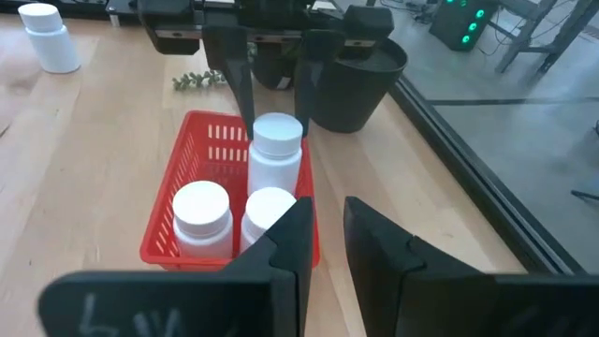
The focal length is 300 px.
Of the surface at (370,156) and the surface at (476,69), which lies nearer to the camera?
the surface at (370,156)

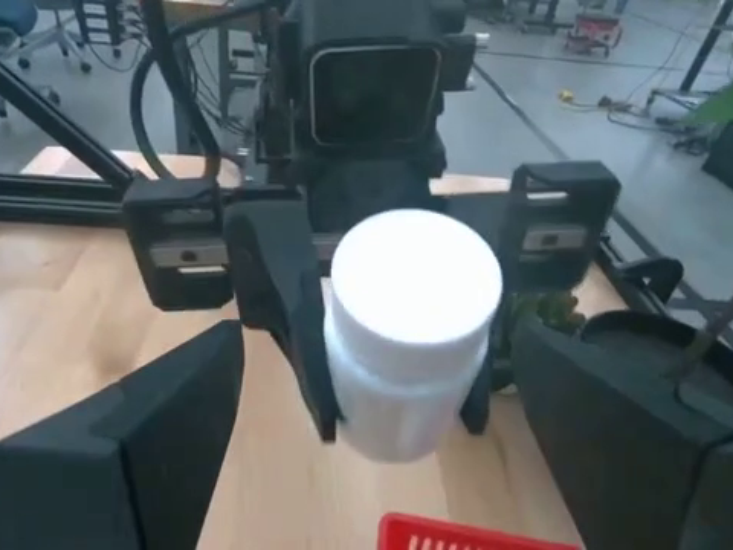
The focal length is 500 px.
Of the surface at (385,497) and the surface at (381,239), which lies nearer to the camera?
the surface at (381,239)

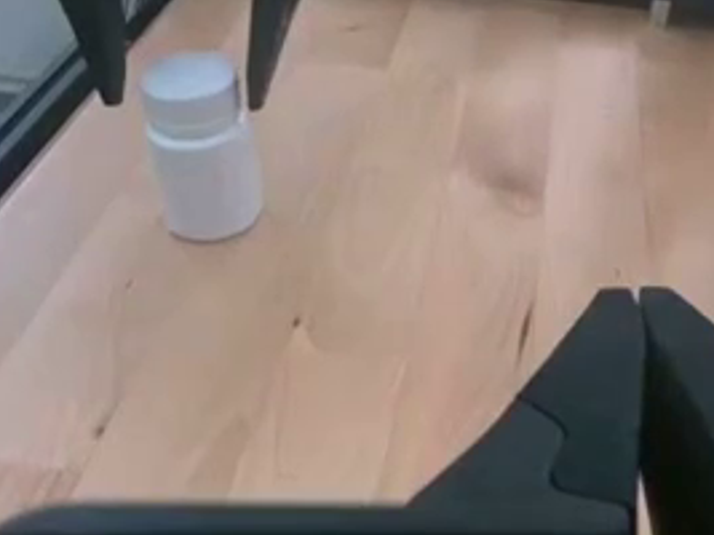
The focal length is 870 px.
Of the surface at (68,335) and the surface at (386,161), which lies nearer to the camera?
the surface at (68,335)

